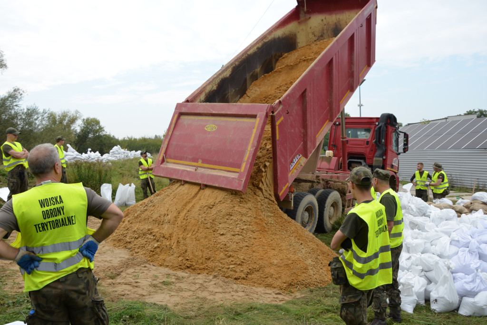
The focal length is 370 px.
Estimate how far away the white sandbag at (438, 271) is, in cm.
418.4
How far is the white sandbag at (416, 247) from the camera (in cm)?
489.8
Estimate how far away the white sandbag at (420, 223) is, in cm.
618.4
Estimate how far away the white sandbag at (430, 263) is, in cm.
433.2
